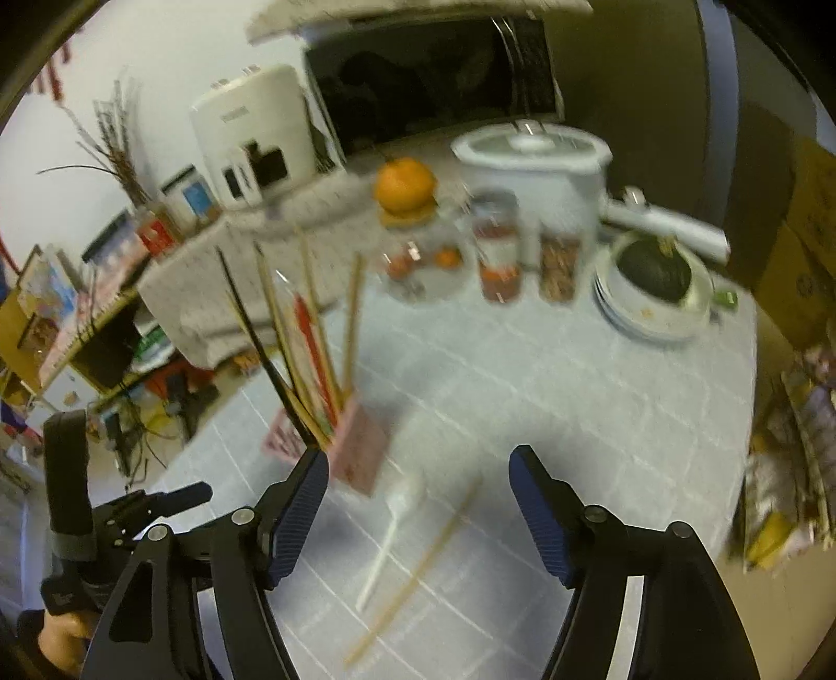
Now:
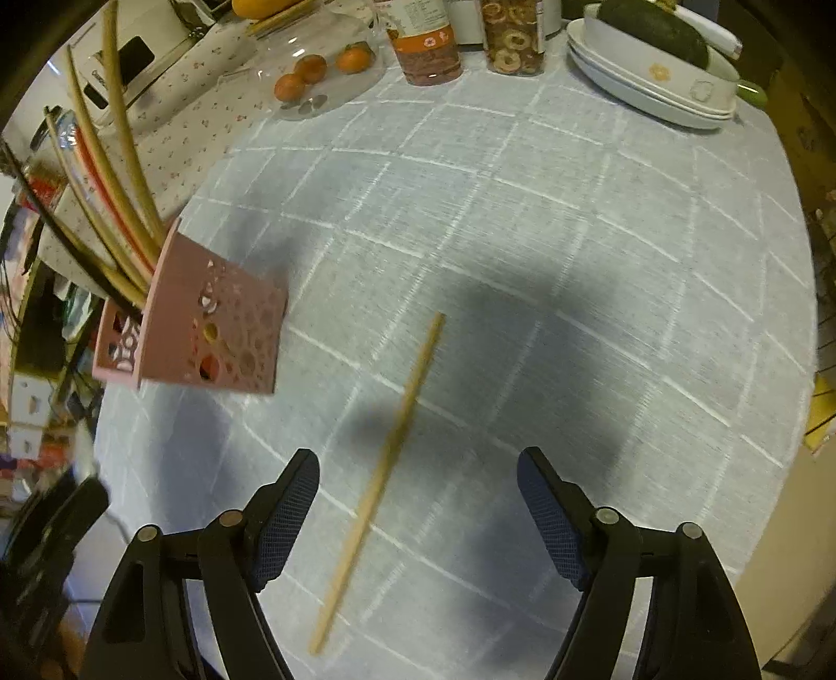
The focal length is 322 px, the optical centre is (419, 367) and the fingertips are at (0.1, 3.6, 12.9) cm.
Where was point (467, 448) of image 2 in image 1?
[483, 545]
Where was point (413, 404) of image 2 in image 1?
[458, 518]
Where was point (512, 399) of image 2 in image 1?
[517, 520]
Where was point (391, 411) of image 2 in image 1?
[445, 519]
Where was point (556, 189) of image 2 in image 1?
[560, 407]
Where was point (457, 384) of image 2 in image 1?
[487, 512]
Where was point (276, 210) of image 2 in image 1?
[388, 379]
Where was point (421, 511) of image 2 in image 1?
[451, 574]
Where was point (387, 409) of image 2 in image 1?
[443, 518]
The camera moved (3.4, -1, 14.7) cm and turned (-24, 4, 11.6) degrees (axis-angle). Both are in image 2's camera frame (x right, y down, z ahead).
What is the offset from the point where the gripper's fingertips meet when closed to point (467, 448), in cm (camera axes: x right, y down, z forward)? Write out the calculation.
In image 1: (483, 545)
Lens distortion: too large to triangulate
Depth by eye ≈ 15.4 cm
Right of the camera = (x - centre x) · depth / focal length = (467 - 419) · 15.4 / 322 = 2.3 cm
Down from the camera = (y - centre y) · depth / focal length = (448 - 367) · 15.4 / 322 = 3.9 cm
Offset = (right, down, depth) - fingertips = (2.3, 3.9, 15.4) - (0.1, 3.6, 12.9) = (2.2, 0.3, 2.5) cm
Between the fingers? no
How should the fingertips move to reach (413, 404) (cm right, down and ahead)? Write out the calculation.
In image 1: (458, 518)
Lens distortion: too large to triangulate
Depth by eye ≈ 16.5 cm
Right of the camera = (x - centre x) · depth / focal length = (413 - 419) · 16.5 / 322 = -0.3 cm
Down from the camera = (y - centre y) · depth / focal length = (404 - 367) · 16.5 / 322 = 1.9 cm
Offset = (right, down, depth) - fingertips = (-0.3, 1.9, 16.5) - (0.1, 3.6, 12.9) = (-0.4, -1.7, 3.6) cm
Between the fingers? no
